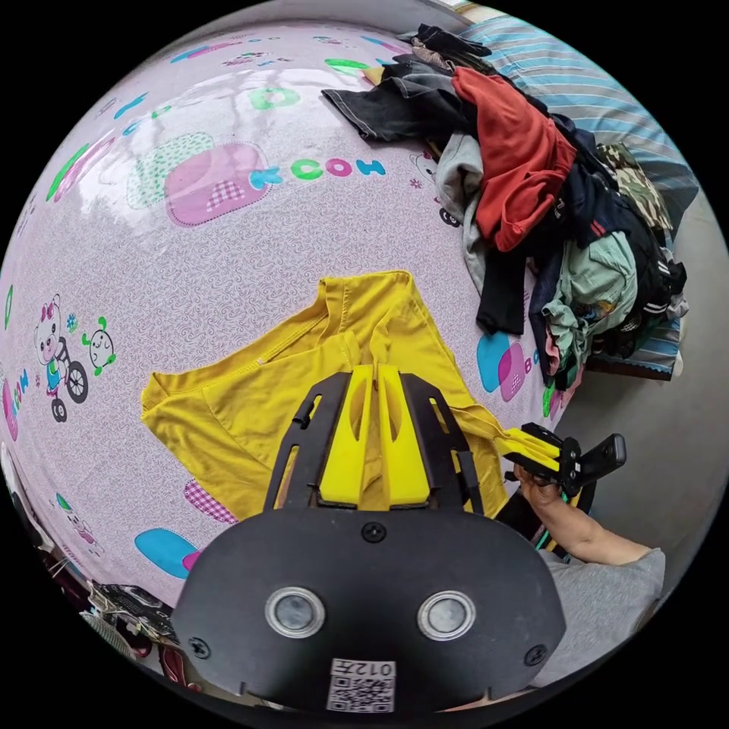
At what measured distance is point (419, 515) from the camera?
50mm

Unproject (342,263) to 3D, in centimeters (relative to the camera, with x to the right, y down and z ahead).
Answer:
(-3.0, -12.2, 22.7)

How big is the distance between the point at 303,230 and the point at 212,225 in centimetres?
10.4

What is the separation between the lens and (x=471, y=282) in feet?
1.051

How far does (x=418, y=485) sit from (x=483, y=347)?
1.152 feet

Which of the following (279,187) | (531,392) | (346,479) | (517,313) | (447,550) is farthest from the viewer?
(531,392)

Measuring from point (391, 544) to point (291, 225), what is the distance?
27.1 cm

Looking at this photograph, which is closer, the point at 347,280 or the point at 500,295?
the point at 347,280

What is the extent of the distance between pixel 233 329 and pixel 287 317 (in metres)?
0.057

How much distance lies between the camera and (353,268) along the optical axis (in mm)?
234

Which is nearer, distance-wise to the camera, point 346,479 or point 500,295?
point 346,479

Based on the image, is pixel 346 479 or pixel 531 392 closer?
pixel 346 479

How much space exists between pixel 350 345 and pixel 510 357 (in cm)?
36.6

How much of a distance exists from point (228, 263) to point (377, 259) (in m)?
0.171

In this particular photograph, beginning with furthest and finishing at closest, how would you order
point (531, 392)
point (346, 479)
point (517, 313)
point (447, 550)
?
point (531, 392)
point (517, 313)
point (346, 479)
point (447, 550)

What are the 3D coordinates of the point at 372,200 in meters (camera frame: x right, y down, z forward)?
(0.005, -0.224, 0.230)

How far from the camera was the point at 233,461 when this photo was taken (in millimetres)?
193

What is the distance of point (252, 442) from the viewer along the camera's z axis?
0.200m

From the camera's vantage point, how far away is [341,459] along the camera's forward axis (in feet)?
0.237

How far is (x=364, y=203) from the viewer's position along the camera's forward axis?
0.743 feet

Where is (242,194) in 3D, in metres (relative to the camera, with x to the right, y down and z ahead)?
(-0.142, -0.197, 0.165)

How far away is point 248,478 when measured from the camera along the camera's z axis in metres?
0.202

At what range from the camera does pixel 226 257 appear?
173 mm
